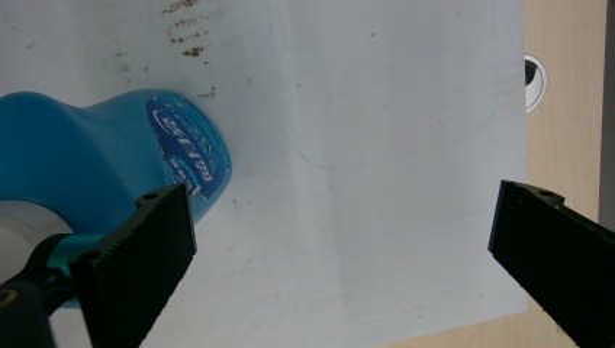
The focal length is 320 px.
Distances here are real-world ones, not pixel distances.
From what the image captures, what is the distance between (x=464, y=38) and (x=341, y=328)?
0.946 ft

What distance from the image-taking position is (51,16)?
0.231 m

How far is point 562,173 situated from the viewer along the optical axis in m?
0.311

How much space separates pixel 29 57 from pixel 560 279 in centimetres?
33.4

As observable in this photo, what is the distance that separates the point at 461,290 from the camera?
31.3cm

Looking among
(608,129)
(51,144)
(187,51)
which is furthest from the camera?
(608,129)

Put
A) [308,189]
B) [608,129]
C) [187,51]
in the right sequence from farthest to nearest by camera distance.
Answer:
[608,129], [308,189], [187,51]

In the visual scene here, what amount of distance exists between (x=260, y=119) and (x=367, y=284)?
18.6cm

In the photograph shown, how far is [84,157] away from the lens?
0.105 m

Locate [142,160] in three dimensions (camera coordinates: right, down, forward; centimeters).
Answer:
(-6.8, -0.6, 13.0)

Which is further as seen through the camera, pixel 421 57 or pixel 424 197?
pixel 424 197

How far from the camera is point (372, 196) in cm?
28.3

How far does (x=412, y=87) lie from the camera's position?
264 mm

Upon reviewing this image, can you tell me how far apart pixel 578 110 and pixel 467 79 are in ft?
0.420

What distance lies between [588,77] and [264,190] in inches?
12.47

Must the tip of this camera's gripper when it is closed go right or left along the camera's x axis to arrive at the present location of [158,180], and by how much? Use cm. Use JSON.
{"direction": "left", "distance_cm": 7.1}

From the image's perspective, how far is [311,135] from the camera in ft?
0.874

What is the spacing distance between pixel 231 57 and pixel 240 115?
4.5 centimetres

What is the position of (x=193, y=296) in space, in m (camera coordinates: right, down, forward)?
(-0.106, 0.115, 0.294)

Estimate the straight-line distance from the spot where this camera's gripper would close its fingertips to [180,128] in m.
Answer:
0.122

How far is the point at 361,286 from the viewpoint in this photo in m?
0.304

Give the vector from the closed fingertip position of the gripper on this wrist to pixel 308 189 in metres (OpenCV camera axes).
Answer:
(-0.008, 0.007, 0.165)

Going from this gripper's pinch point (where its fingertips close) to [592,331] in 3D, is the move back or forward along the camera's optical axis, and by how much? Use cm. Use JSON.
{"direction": "back", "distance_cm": 4.4}

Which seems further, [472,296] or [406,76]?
[472,296]

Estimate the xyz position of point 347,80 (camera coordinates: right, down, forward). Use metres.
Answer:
(0.033, -0.076, 0.258)

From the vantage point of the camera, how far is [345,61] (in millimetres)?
254

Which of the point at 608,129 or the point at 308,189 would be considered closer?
the point at 308,189
